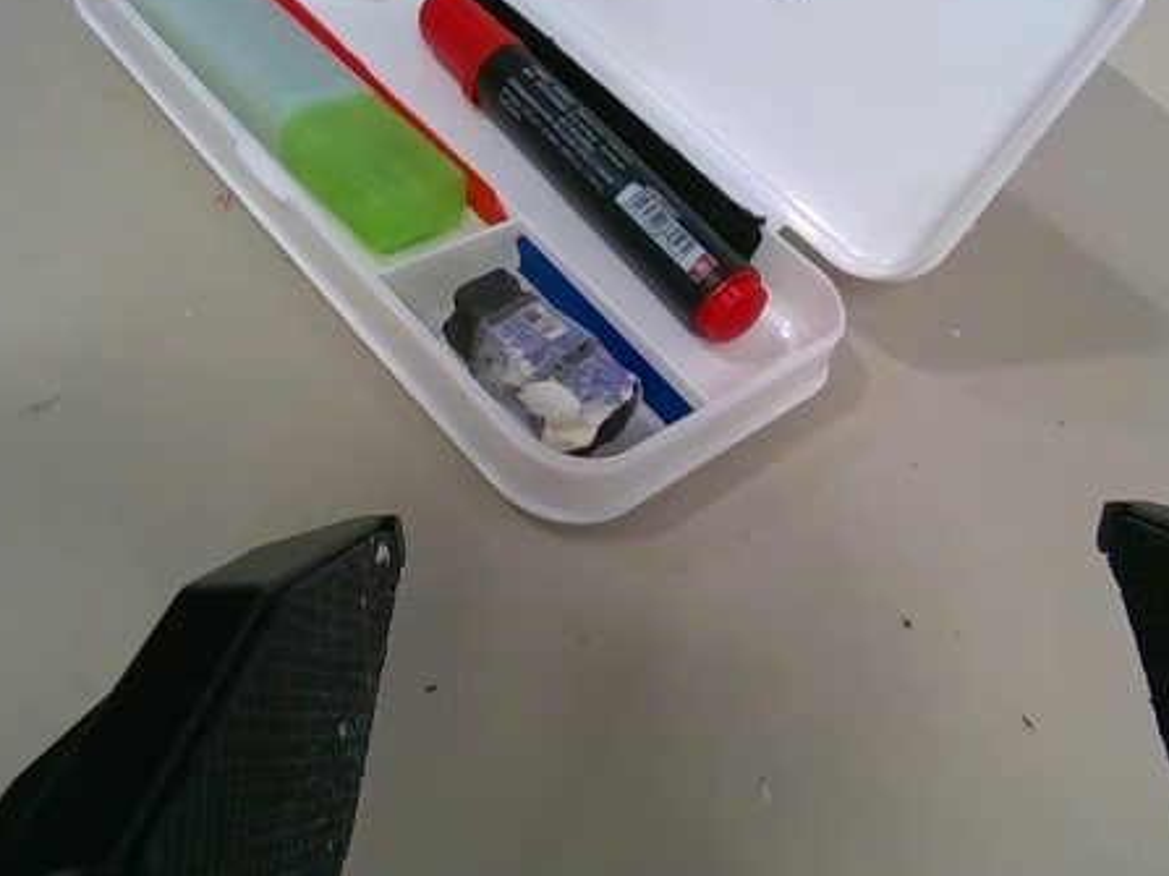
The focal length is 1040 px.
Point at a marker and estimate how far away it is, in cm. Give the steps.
Position in the image: (715, 291)
Edges: (561, 190), (615, 136)
Size in the image = sqrt((615 - 561)^2 + (190 - 136)^2) = 76 px
Actual size ≈ 1.8 cm
Distance = focal length * actual size / size in the image = 1040 * 1.8 / 76 = 24.6 cm
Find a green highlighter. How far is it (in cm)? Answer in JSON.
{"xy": [349, 147], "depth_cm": 22.9}
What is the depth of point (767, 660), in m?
0.194
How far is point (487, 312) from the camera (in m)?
0.212
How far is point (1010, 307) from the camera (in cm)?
26.8
